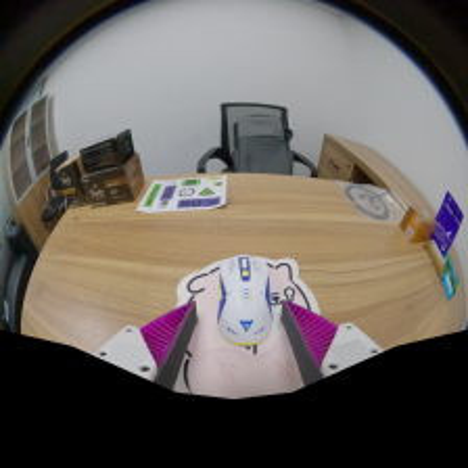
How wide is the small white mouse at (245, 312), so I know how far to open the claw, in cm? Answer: 5.4 cm
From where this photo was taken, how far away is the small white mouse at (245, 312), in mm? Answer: 183 mm
